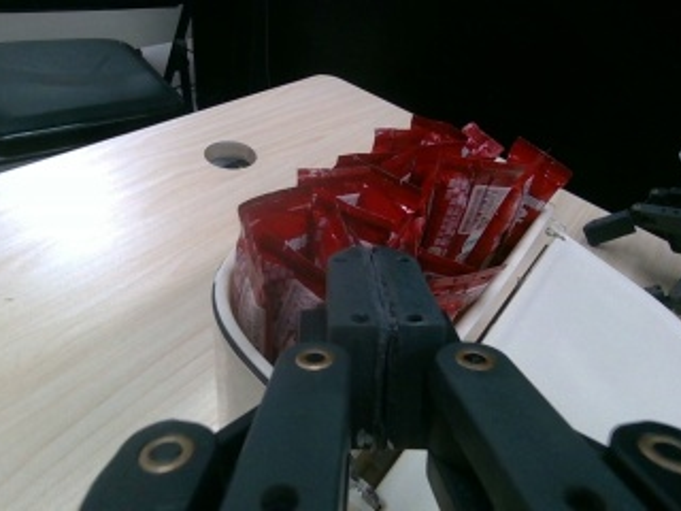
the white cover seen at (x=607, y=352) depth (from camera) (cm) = 18.2
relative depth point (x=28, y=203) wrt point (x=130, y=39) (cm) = -119.6
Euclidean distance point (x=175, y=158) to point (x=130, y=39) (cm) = 140.5
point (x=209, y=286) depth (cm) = 31.8
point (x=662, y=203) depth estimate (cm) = 41.4
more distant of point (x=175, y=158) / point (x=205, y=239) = point (x=175, y=158)
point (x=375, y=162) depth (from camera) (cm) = 17.3
